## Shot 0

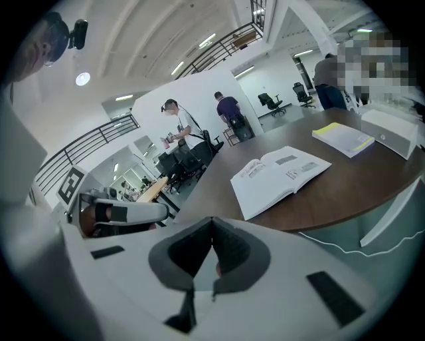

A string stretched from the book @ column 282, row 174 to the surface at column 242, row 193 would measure 0.17 m.
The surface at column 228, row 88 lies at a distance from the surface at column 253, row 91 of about 2.53 m.
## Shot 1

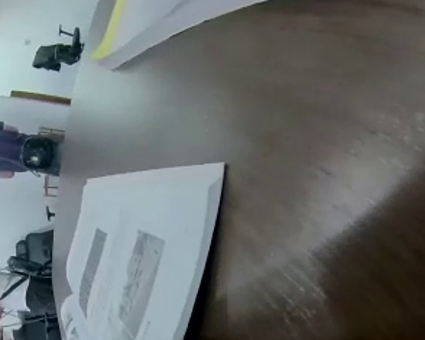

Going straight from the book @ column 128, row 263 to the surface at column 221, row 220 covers 0.09 m.
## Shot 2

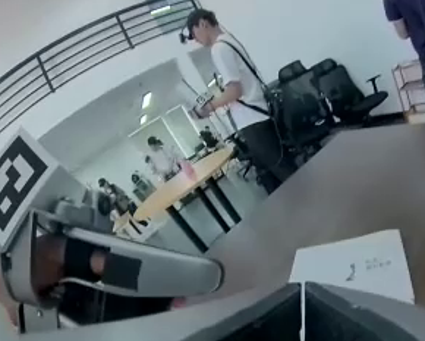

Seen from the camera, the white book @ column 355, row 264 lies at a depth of 0.26 m.
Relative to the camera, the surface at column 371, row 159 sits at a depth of 0.46 m.
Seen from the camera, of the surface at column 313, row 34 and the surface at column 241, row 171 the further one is the surface at column 241, row 171.
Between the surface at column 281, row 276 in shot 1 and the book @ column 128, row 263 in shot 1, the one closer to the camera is the surface at column 281, row 276 in shot 1.
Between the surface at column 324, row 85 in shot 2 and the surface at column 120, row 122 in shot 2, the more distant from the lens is the surface at column 120, row 122 in shot 2.
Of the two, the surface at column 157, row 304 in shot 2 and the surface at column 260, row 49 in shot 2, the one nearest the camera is the surface at column 157, row 304 in shot 2.
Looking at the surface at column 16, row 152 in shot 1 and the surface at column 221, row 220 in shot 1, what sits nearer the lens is the surface at column 221, row 220 in shot 1.
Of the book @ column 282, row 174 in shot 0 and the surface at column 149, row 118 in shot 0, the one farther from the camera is the surface at column 149, row 118 in shot 0.
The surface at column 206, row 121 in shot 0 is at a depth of 2.72 m.
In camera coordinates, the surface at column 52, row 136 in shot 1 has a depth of 1.62 m.
